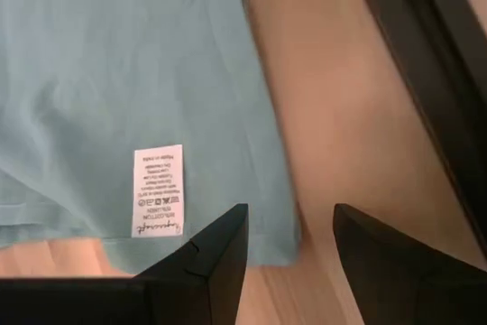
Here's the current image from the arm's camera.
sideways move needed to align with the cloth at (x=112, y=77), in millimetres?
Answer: Left by 92 mm
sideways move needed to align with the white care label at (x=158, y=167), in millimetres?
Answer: Left by 63 mm
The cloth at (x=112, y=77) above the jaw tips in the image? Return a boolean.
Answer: True
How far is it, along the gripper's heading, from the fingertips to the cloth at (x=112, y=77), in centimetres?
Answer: About 7 cm
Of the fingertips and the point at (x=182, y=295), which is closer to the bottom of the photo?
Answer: The point at (x=182, y=295)
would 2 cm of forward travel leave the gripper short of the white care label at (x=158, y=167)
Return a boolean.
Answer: True
